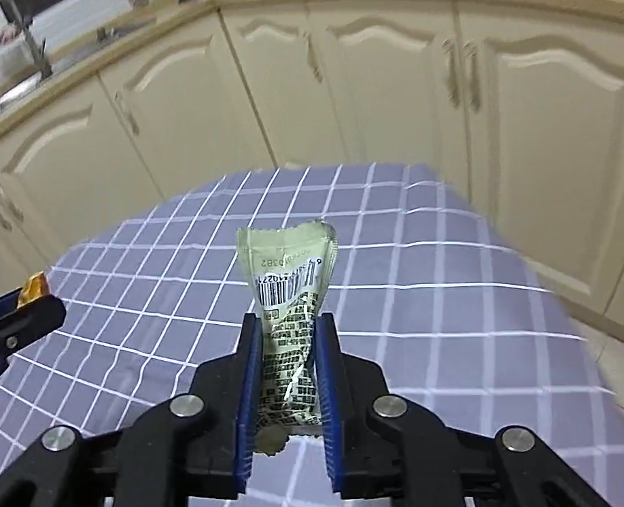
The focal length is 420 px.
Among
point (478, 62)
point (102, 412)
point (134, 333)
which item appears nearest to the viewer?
point (102, 412)

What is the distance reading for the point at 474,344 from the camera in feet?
0.780

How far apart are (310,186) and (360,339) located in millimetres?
179

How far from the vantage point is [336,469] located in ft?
0.225

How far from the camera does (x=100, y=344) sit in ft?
1.040

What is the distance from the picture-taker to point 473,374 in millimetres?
224

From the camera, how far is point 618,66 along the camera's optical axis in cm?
47.4

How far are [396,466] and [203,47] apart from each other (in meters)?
1.323

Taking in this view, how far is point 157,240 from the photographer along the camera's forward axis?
15.70 inches

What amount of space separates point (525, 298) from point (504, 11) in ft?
1.858

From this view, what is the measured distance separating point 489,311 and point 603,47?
0.535 meters

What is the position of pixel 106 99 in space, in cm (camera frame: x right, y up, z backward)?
(-57.5, 42.6, -101.9)

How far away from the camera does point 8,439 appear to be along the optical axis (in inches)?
10.27

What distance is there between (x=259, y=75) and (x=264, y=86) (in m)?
0.042

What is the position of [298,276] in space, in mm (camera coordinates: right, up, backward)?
(-4, -7, -131)

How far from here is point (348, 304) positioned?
0.941 ft

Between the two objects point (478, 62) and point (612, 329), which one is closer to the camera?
point (478, 62)

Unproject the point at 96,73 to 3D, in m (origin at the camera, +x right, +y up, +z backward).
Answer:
(-0.592, 0.490, -0.972)

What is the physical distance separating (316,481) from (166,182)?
120.8 centimetres

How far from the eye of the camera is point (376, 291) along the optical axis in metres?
0.287

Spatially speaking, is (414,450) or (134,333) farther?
(134,333)

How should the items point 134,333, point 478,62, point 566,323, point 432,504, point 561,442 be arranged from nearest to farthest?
point 432,504 < point 561,442 < point 566,323 < point 134,333 < point 478,62

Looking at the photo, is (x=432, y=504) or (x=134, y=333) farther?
(x=134, y=333)
